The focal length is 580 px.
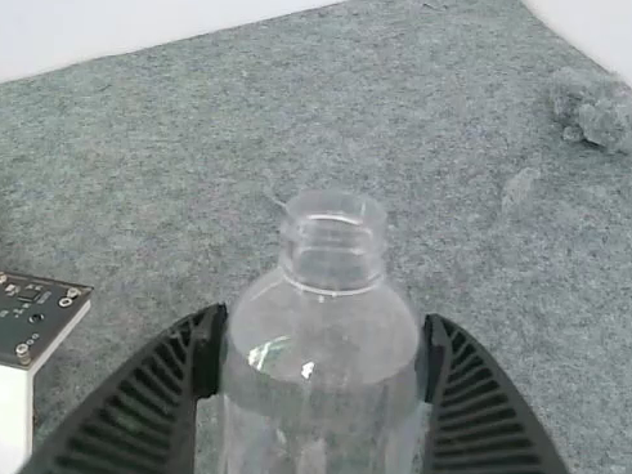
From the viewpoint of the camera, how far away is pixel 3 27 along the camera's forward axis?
19.20 inches

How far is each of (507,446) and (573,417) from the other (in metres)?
0.261

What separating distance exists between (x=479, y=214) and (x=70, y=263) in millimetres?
284

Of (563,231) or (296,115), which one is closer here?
(563,231)

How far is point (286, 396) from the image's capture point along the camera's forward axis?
121mm

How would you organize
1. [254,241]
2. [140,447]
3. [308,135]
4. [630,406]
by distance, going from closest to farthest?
1. [140,447]
2. [630,406]
3. [254,241]
4. [308,135]

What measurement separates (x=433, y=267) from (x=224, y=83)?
262 millimetres

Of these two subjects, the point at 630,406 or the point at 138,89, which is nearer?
the point at 630,406

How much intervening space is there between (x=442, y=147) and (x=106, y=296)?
27.6cm

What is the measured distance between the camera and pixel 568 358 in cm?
34.3

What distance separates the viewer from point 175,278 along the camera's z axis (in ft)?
1.236

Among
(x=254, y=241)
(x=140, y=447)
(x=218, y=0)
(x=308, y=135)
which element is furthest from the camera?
(x=218, y=0)

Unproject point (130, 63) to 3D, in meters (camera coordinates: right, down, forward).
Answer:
(-0.173, -0.162, 0.538)

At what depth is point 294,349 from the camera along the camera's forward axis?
0.398 ft

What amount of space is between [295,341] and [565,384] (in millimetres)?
262

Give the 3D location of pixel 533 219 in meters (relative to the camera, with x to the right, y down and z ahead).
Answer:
(0.155, -0.012, 0.416)

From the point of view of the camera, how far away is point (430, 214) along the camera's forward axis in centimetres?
41.8

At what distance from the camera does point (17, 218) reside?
410 mm

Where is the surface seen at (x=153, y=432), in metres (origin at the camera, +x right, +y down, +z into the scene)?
(-0.026, 0.032, 0.096)

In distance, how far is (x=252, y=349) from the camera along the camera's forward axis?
0.122 meters

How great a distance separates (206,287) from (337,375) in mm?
263

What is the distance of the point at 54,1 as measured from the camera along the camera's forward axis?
19.54 inches

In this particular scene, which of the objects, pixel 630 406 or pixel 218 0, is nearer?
pixel 630 406
